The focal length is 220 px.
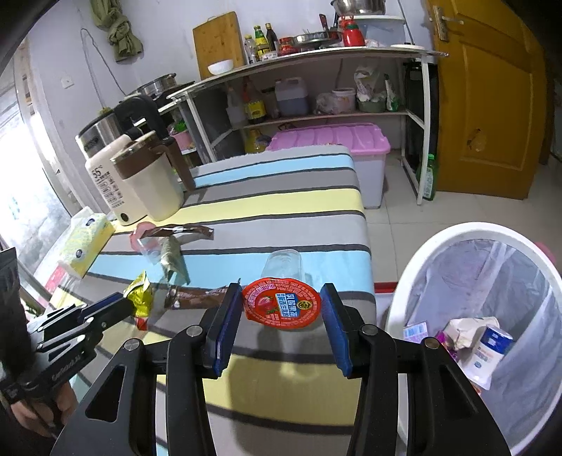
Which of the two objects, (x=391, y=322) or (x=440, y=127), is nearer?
(x=391, y=322)

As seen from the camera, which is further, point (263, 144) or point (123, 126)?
point (263, 144)

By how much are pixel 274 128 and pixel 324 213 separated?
111.3cm

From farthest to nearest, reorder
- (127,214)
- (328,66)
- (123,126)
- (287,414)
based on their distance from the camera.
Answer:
1. (328,66)
2. (127,214)
3. (123,126)
4. (287,414)

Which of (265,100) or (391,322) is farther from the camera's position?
(265,100)

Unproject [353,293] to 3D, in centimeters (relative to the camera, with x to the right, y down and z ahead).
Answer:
(5.9, 4.5, 16.2)

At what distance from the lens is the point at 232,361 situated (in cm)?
14.3

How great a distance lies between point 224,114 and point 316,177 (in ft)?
3.533

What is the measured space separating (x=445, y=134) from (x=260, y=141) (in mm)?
1022

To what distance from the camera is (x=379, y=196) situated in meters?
0.890

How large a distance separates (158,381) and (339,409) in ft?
0.490

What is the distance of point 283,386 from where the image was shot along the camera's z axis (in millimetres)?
123

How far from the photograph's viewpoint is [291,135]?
3.275 feet

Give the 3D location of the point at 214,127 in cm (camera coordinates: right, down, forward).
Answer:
(-34.8, -58.1, 101.1)

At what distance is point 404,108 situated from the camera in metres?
0.840

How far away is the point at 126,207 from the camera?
333mm

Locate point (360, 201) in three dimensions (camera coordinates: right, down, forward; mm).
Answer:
(98, -41, 246)

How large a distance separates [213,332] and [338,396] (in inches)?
3.84

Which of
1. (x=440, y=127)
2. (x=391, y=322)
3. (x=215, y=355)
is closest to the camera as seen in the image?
(x=215, y=355)

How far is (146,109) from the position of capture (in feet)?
0.874

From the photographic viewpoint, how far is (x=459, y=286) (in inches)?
7.40

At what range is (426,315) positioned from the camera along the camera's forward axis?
204 mm

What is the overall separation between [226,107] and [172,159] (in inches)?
41.94
